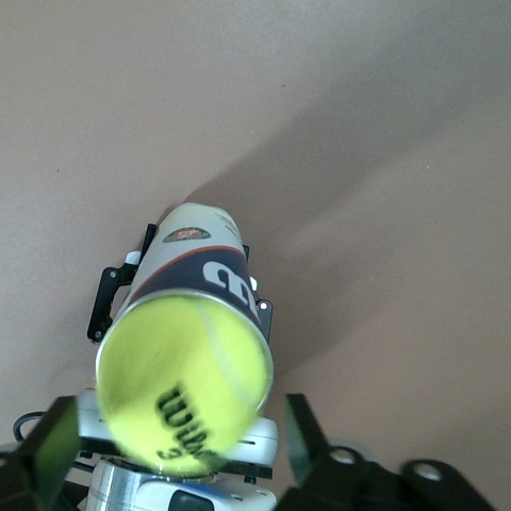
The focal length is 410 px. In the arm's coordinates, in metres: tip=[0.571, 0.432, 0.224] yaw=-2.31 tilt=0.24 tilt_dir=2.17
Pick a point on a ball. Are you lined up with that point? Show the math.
Ball: pixel (185, 383)
Going straight down, the gripper lands at: (181, 407)
Gap right in the picture ≈ 0.004 m
Gap up in the picture ≈ 0.028 m
Picture right, in the arm's axes = (cos(yaw), sin(yaw)) = (cos(-2.31), sin(-2.31)) = (-0.674, -0.739)
Picture up, in the arm's axes = (-sin(yaw), cos(yaw)) = (0.739, -0.674)
Move = gap right × picture right + gap up × picture up = 0.004 × (-0.674, -0.739) + 0.028 × (0.739, -0.674) = (0.018, -0.022) m
Target = tip + move = (0.571, 0.432) + (0.018, -0.022) = (0.589, 0.410) m
Distance to move = √(0.018² + (-0.022)²) = 0.028 m
Lined up (within 0.02 m)? 0.028 ≥ 0.02, so no
